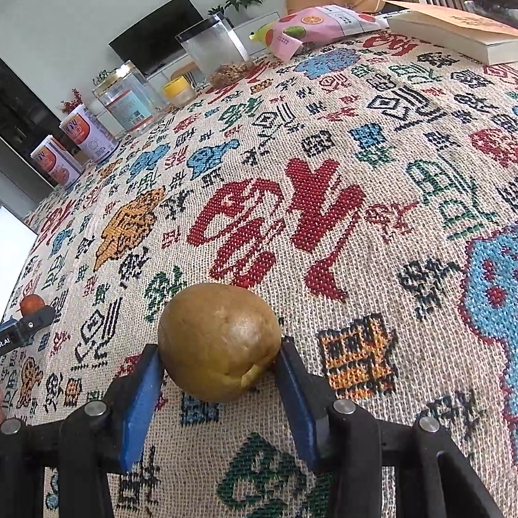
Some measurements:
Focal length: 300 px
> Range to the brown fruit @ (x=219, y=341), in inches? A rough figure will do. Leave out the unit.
4
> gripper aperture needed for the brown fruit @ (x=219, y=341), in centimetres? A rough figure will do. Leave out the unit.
5
